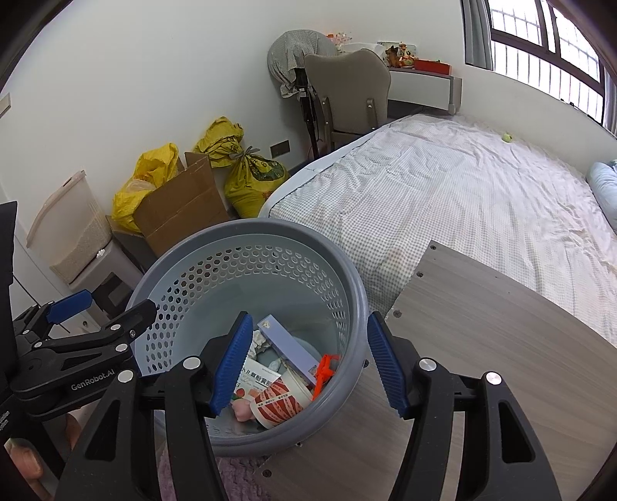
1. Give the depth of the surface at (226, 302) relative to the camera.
361 mm
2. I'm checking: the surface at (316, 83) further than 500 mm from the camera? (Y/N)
Y
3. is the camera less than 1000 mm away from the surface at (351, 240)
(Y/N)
Y
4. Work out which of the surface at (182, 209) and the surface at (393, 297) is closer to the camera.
the surface at (393, 297)
